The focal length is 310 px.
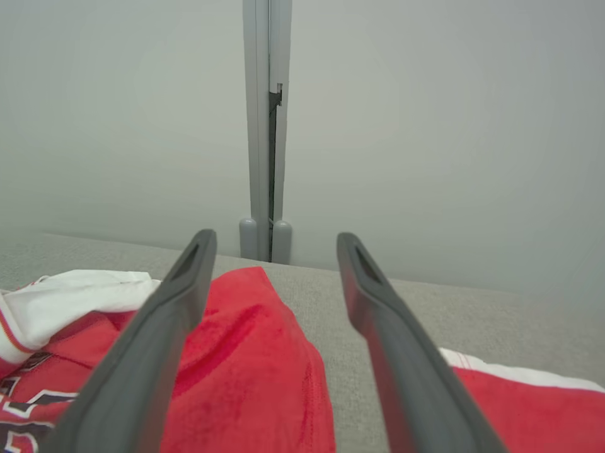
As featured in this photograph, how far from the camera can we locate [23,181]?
63.6 centimetres

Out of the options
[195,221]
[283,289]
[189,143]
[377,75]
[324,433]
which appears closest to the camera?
[324,433]

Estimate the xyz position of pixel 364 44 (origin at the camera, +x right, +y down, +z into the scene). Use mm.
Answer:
(86, -254, 428)

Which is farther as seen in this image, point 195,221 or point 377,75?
point 195,221

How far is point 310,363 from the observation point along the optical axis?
0.216 m

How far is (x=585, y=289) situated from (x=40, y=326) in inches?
32.40

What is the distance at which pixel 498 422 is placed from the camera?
177 millimetres

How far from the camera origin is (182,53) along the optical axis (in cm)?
45.3

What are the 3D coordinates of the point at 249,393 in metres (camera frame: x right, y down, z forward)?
(-0.034, 0.107, 0.194)

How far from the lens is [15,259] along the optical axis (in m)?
0.319

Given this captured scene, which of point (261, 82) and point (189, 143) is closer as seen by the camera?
point (261, 82)

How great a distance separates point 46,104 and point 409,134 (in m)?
0.648

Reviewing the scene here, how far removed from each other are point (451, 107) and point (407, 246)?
0.261m

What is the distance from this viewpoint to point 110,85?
49.3 centimetres

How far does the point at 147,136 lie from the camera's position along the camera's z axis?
53.6 cm

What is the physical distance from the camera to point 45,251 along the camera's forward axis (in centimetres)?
33.9

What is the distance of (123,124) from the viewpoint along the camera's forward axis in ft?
1.737

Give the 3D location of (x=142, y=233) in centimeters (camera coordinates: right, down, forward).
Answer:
(-36.2, 1.5, 67.2)

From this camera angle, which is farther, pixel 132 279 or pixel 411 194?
pixel 411 194

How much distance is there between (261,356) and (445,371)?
16.7cm

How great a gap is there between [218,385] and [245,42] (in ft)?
1.469

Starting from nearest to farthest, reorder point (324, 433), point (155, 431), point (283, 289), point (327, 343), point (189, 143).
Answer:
point (155, 431) → point (324, 433) → point (327, 343) → point (283, 289) → point (189, 143)

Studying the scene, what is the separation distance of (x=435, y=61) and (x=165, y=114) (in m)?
0.428
